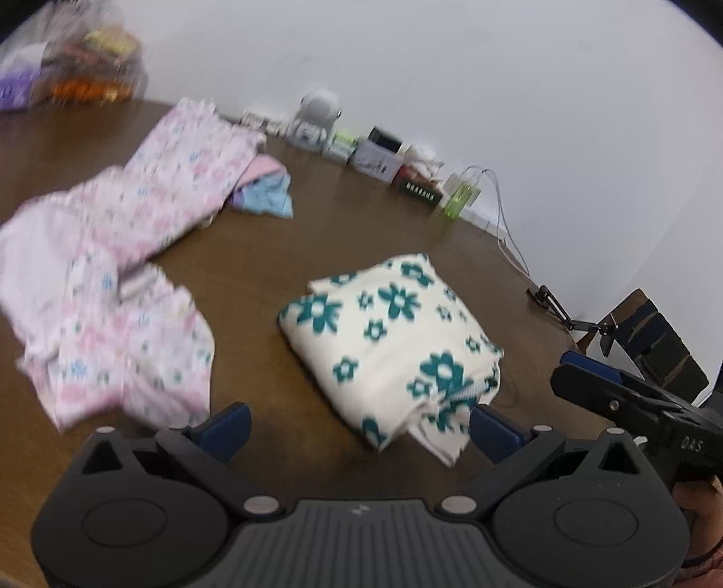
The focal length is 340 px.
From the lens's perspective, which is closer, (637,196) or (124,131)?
(124,131)

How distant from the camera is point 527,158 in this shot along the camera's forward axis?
2.363ft

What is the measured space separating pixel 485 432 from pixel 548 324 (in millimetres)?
529

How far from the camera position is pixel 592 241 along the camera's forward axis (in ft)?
2.976

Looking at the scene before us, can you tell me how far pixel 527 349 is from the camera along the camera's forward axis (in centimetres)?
43.1

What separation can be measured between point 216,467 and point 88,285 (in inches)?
6.22

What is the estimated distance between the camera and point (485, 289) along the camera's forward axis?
1.665 feet

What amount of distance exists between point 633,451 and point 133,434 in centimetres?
20.7

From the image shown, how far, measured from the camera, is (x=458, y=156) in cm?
71.9

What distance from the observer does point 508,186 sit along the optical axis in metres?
0.774

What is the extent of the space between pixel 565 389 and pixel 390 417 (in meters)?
0.104

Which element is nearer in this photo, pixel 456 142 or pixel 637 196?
pixel 456 142

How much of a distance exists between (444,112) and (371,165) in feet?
0.730

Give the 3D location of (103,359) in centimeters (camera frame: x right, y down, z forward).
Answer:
(-13.7, 1.7, 14.1)

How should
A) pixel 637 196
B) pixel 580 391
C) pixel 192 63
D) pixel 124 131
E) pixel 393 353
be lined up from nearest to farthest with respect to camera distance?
pixel 580 391, pixel 393 353, pixel 124 131, pixel 192 63, pixel 637 196

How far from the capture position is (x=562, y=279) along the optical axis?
1007 millimetres

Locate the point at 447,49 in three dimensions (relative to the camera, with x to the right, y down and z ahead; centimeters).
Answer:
(18.4, -59.9, 52.9)

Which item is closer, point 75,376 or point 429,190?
point 75,376

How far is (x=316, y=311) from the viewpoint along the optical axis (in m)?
0.218

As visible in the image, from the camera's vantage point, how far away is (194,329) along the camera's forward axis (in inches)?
7.26

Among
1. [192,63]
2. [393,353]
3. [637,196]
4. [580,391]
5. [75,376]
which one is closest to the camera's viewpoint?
[75,376]

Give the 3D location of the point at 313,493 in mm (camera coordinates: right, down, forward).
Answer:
(-27, 93, 172)

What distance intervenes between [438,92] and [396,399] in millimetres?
712
